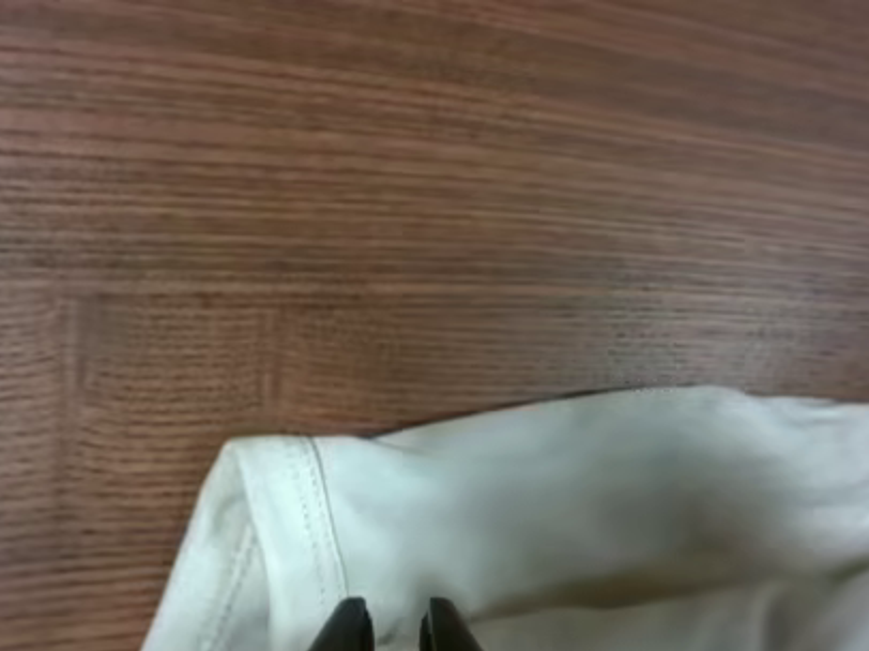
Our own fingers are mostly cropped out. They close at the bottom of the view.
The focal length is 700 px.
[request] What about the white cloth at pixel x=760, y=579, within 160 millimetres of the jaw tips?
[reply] Yes.
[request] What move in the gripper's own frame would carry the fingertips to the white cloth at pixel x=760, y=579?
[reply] Right by 89 millimetres / down by 45 millimetres / forward by 62 millimetres.
